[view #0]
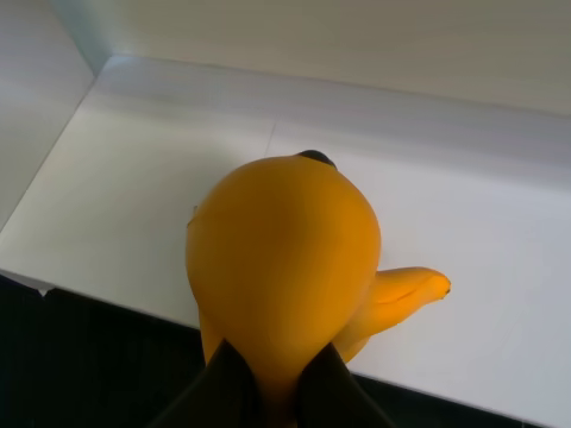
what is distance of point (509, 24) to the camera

approx. 23.3 cm

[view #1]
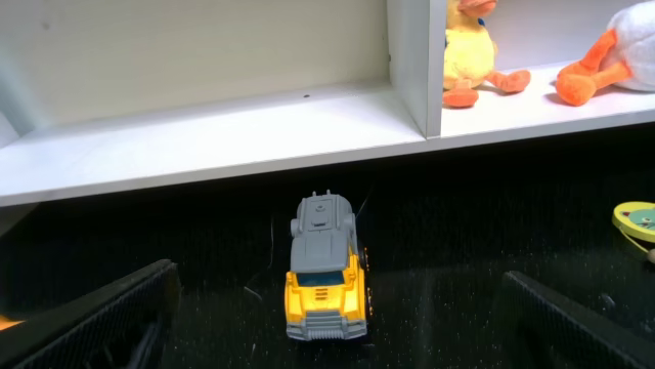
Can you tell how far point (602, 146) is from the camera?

approx. 39.8 cm

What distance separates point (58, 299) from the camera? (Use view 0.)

approx. 31.9 cm

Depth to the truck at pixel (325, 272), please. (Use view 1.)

approx. 22.2 cm

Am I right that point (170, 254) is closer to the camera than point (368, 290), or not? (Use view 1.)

no

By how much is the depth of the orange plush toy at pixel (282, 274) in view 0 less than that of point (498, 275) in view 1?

19.1 cm

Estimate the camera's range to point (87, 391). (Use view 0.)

approx. 28.3 cm

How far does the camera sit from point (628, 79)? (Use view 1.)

approx. 29.4 cm

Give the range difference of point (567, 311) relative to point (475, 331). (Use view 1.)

approx. -16.5 cm

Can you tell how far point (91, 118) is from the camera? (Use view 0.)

approx. 29.6 cm

